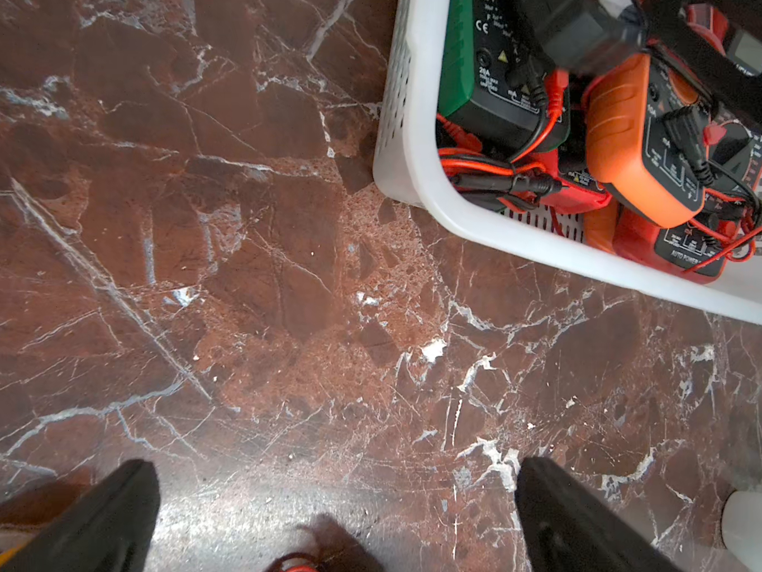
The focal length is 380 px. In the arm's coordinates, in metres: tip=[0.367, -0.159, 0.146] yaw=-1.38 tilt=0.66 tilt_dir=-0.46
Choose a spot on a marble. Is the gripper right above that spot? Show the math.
Marble: pixel (117, 265)
Where the gripper would land: (238, 367)
Error right in the image ≈ -0.062 m
Error up in the image ≈ 0.055 m
Image right, in the arm's axes = (cos(yaw), sin(yaw)) = (cos(-1.38), sin(-1.38)) = (0.190, -0.982)
Image up, in the arm's axes = (-sin(yaw), cos(yaw)) = (0.982, 0.190)
Move = error right · image right + error up · image up = -0.062 · (0.190, -0.982) + 0.055 · (0.982, 0.190) = (0.042, 0.071) m
Target = tip + move = (0.367, -0.159) + (0.042, 0.071) = (0.409, -0.088) m
Length of the move = √(0.042² + 0.071²) = 0.082 m
Lined up (within 0.02 m)? 0.082 ≥ 0.02, so no
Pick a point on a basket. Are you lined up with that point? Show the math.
Basket: pixel (407, 139)
Where the gripper would land: (238, 367)
Error right in the image ≈ 0.043 m
Error up in the image ≈ 0.096 m
Image right, in the arm's axes = (cos(yaw), sin(yaw)) = (cos(-1.38), sin(-1.38)) = (0.190, -0.982)
Image up, in the arm's axes = (-sin(yaw), cos(yaw)) = (0.982, 0.190)
Move = error right · image right + error up · image up = 0.043 · (0.190, -0.982) + 0.096 · (0.982, 0.190) = (0.102, -0.024) m
Target = tip + move = (0.367, -0.159) + (0.102, -0.024) = (0.469, -0.183) m
Length of the move = √(0.102² + (-0.024)²) = 0.105 m
Lined up (within 0.02 m)? 0.105 ≥ 0.02, so no
